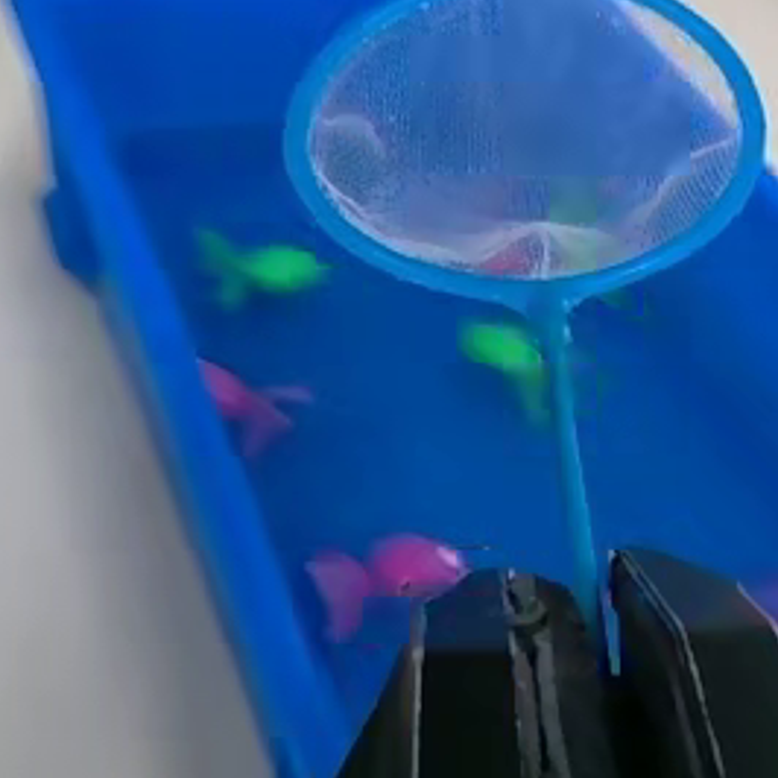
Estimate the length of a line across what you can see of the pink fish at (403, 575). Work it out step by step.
True size ≈ 3.7 cm
Edge pixels: (323, 600), (463, 557)
Size in the image = sqrt((463 - 323)^2 + (600 - 557)^2) = 146 px
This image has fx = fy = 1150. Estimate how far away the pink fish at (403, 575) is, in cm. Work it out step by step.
Distance = focal length * true size / size in the image = 1150 * 3.7 / 146 = 29.1 cm
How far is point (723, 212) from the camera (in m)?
0.164
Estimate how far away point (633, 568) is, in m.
0.083
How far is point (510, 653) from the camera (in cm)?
7.4
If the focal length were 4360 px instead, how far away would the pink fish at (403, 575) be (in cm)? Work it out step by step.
Distance = focal length * true size / size in the image = 4360 * 3.7 / 146 = 110.5 cm
